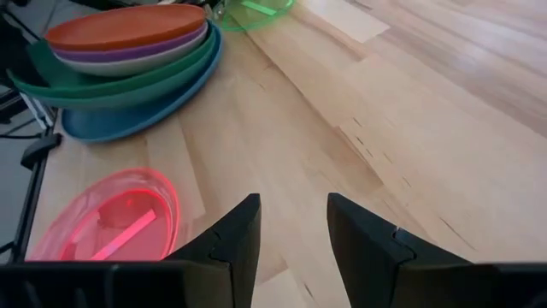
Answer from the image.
The depth at point column 228, row 239 is 0.067 m.
The distance of point column 414, row 126 from point column 282, row 33 is about 0.240 m.
The distance between the lens and point column 414, row 126 is 0.235 m.
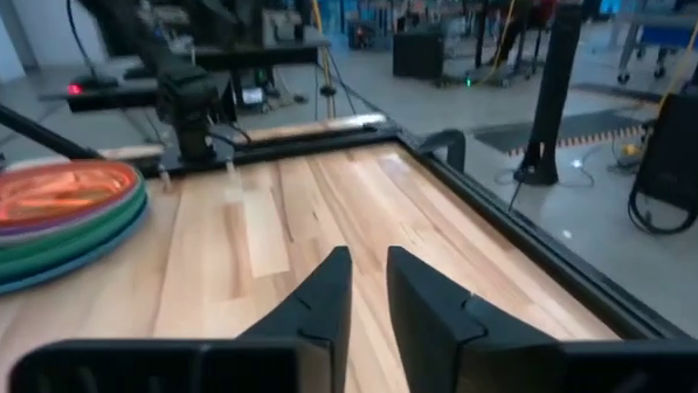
The depth at point column 428, row 166 is 0.618 m.
The distance of point column 428, row 166 from point column 410, row 109 is about 3.134 m.
The distance between the lens and point column 242, row 138 is 0.715 m.
